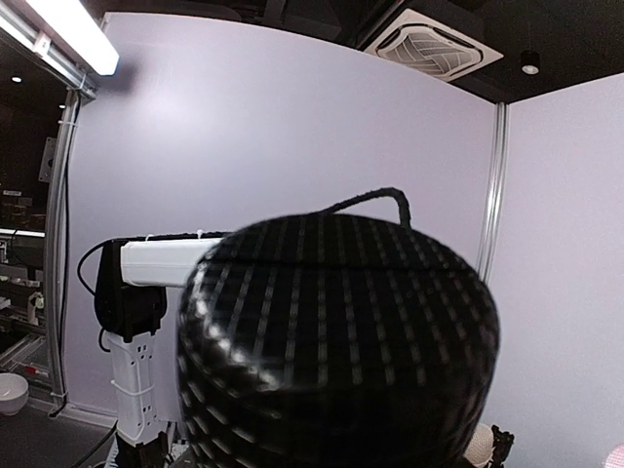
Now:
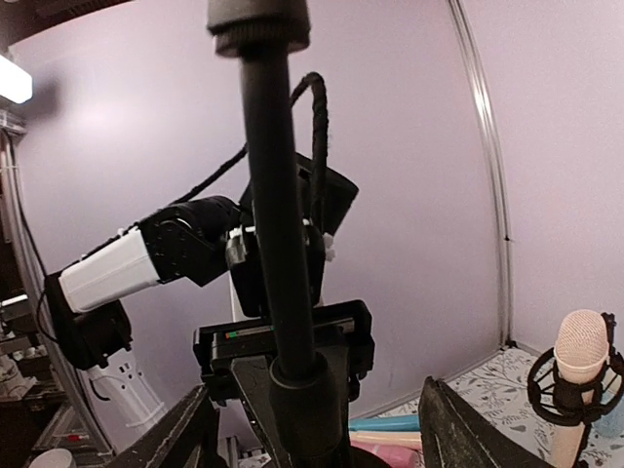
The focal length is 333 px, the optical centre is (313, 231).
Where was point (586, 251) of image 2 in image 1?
[533, 374]
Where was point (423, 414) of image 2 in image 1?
on the gripper
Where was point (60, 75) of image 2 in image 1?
[142, 60]
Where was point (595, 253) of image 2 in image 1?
[539, 379]
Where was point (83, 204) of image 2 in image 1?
[123, 181]
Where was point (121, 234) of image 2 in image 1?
moved
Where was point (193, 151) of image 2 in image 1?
[233, 176]
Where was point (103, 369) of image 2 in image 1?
moved
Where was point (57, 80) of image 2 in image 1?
[138, 63]
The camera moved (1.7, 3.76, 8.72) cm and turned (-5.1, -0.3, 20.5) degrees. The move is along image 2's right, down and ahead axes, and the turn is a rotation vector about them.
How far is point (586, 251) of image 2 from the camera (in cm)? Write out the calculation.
Match in image 1: (533, 374)
Lens distortion: too large to triangulate
Estimated depth ≈ 51.4 cm
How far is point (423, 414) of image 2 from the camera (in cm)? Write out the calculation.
Match in image 1: it moves with the camera, so can't triangulate
Estimated depth ≈ 7.0 cm
